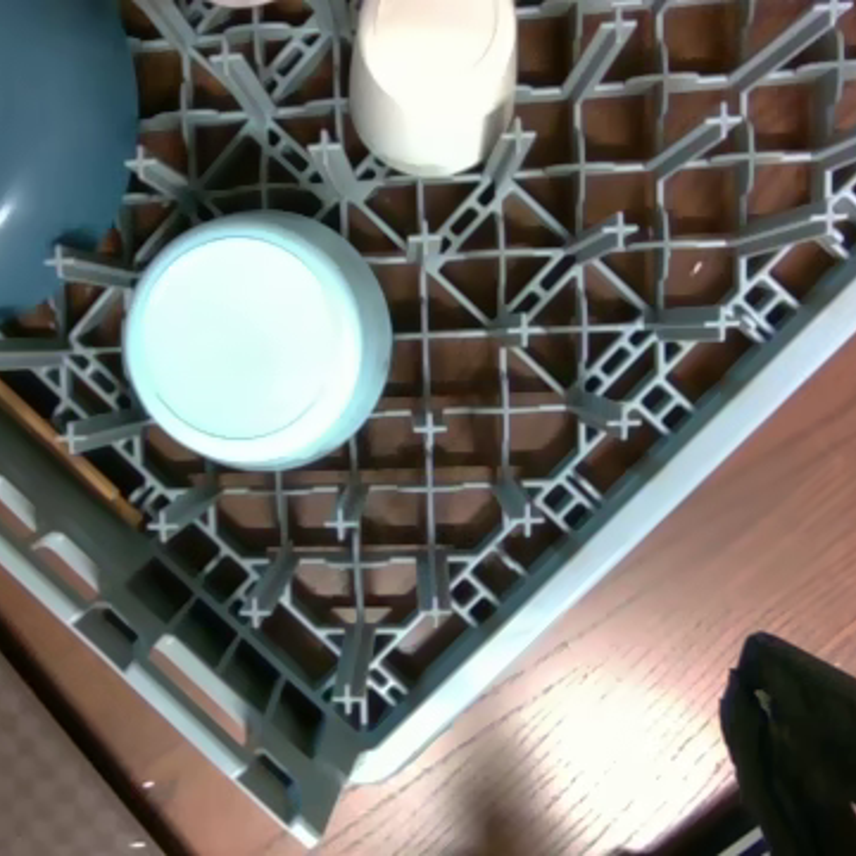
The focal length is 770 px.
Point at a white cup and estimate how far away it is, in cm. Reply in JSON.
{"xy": [431, 63], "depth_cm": 28.1}
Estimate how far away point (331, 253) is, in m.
0.311
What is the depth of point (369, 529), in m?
0.403
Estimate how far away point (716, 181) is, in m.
0.368
